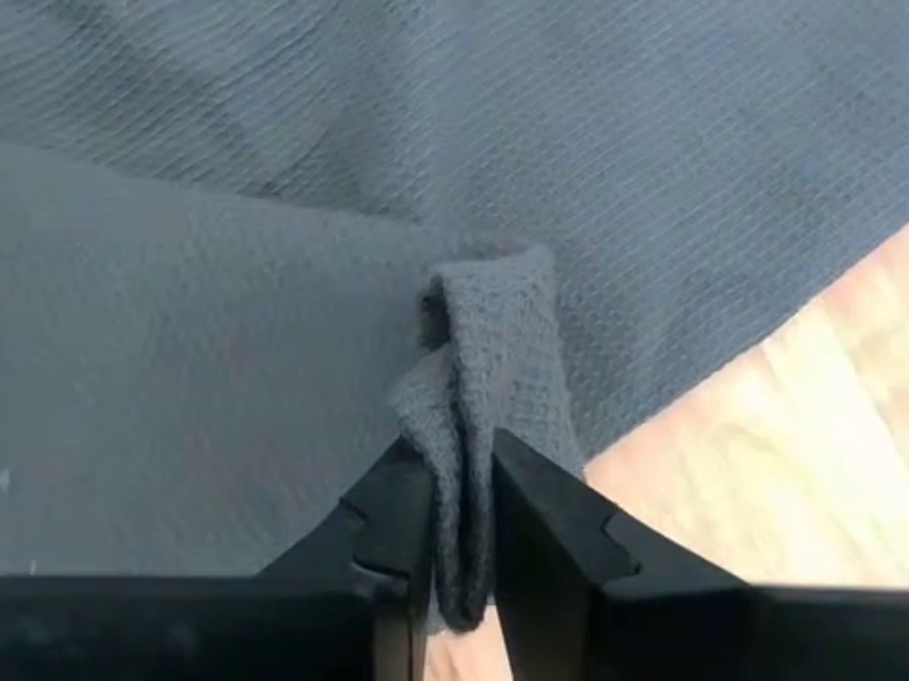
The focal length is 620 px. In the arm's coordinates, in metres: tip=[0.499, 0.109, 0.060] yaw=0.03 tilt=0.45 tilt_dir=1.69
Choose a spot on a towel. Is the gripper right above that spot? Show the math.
Towel: pixel (485, 360)
Spot straight below the gripper: (449, 434)
Gap right in the picture ≈ 0.004 m
Gap up in the picture ≈ 0.016 m
Picture right, in the arm's axes = (cos(yaw), sin(yaw)) = (cos(0.03), sin(0.03)) = (1.000, 0.030)
Picture up, in the arm's axes = (-sin(yaw), cos(yaw)) = (-0.030, 1.000)
Move = gap right * picture right + gap up * picture up = 0.004 * (1.000, 0.030) + 0.016 * (-0.030, 1.000) = (0.004, 0.016) m
Goal = tip + move = (0.499, 0.109) + (0.004, 0.016) = (0.503, 0.125) m
Length of the move = sqrt(0.004^2 + 0.016^2) = 0.016 m
Lined up (within 0.02 m)? 0.016 < 0.02, so yes
